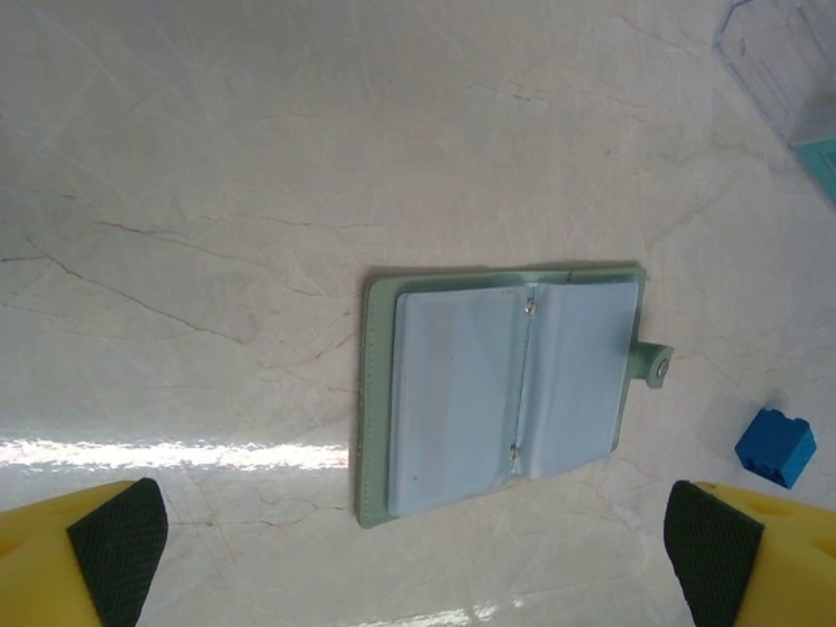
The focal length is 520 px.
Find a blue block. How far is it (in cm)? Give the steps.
Position in the image: (776, 447)
Endpoints: (758, 474), (793, 420)
Size in pixels = √((793 − 758)² + (474 − 420)²) = 64 px
Physical size ≈ 4.7 cm
Distance = focal length × physical size ÷ size in pixels = 520 × 4.7 ÷ 64 = 38.2 cm
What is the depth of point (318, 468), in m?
0.198
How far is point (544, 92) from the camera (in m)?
0.209
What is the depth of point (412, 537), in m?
0.231
